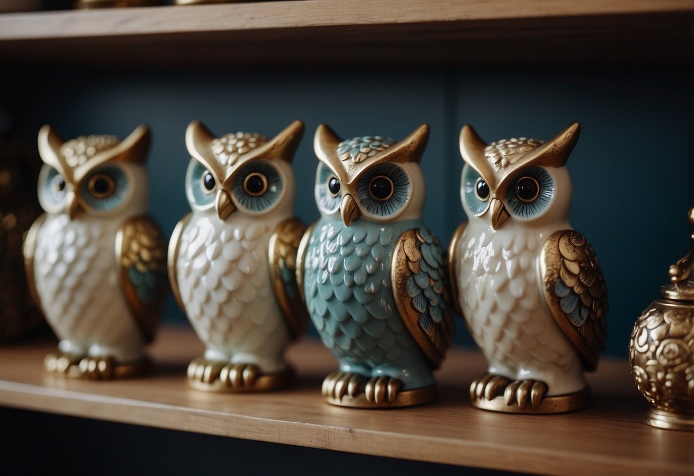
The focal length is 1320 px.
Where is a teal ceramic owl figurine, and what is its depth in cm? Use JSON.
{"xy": [376, 273], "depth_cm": 92.4}
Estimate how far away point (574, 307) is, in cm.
89.7
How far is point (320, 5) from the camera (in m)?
0.891
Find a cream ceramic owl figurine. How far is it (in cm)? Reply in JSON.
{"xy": [525, 274], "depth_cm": 90.3}
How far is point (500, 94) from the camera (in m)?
1.089
